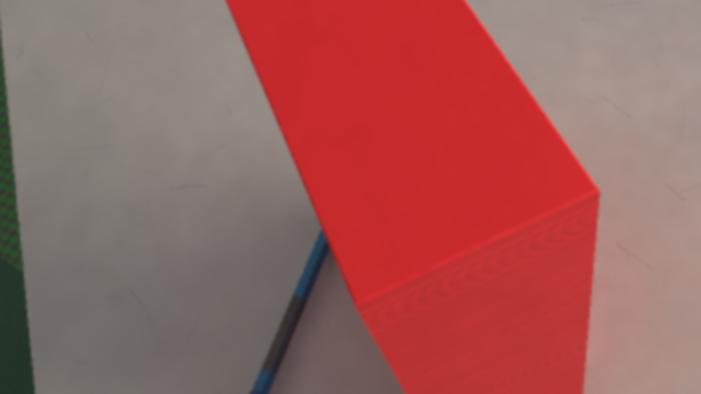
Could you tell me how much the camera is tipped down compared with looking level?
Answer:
About 57 degrees.
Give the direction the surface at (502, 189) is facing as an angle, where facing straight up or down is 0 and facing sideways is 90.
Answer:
About 0 degrees.
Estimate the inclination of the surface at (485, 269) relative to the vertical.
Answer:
About 0 degrees.
